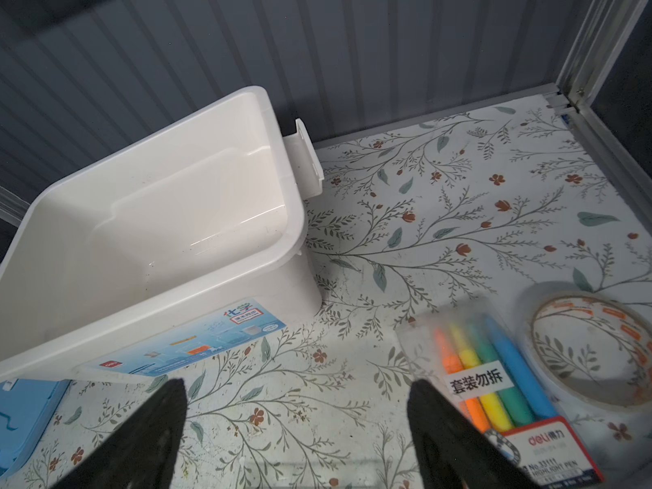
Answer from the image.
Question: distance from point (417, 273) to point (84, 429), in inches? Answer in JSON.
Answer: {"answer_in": 18.1}

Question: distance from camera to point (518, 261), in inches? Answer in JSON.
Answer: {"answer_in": 12.5}

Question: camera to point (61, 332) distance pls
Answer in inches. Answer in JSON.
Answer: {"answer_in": 11.2}

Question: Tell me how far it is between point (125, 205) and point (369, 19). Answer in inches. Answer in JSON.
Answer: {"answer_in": 16.2}

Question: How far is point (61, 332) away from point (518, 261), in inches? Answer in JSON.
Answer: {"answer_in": 20.2}

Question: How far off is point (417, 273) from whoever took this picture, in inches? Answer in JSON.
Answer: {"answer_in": 13.2}

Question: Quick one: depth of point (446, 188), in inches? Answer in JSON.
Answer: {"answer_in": 15.2}

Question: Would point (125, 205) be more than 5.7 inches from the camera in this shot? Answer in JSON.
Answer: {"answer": true}

